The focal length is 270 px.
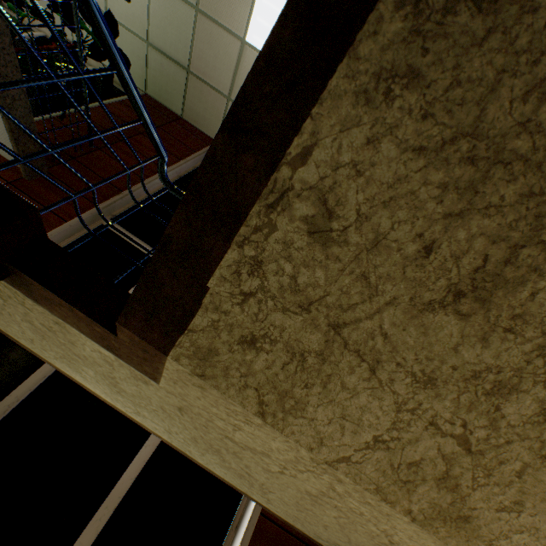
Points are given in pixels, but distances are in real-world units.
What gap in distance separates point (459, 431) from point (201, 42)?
677 centimetres

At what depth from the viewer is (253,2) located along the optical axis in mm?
4480

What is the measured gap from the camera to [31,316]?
5.72ft

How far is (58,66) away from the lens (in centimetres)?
592

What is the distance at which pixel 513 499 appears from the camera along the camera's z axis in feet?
3.44

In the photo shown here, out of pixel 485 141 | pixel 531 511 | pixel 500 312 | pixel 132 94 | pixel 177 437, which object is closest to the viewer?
pixel 485 141

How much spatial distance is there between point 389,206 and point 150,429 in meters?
3.01

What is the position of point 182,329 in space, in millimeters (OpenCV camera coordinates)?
(-360, 225, 1083)

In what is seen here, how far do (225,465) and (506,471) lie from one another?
188 centimetres

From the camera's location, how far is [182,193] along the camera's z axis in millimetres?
2107

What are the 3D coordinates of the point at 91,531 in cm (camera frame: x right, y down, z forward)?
(-160, 228, 241)

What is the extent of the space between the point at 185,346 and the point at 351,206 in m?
0.82

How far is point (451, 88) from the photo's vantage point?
2.58 ft

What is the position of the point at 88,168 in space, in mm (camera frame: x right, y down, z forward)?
(-3029, -1714, 4477)

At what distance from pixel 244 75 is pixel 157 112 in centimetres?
223

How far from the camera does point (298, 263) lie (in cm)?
96

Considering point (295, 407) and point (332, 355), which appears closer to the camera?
point (332, 355)

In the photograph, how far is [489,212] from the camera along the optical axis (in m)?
0.84

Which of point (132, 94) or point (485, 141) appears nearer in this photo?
point (485, 141)

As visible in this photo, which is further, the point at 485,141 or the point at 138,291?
the point at 138,291

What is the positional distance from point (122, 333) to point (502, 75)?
1.58 m

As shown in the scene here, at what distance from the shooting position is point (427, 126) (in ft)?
2.67

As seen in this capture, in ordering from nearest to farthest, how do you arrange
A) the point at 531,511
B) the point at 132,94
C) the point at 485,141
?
the point at 485,141
the point at 531,511
the point at 132,94
